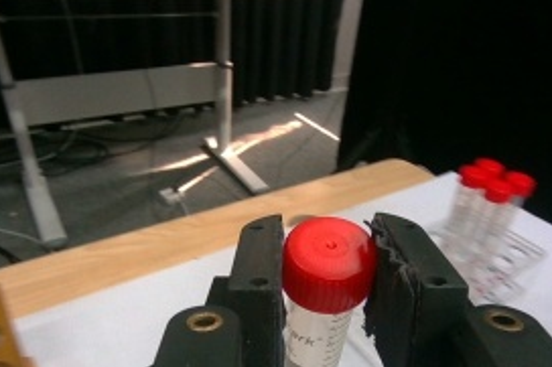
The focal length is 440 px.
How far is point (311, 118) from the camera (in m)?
2.355
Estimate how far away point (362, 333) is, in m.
0.369
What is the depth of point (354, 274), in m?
0.082
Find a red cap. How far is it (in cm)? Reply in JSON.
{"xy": [329, 248], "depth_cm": 8.6}
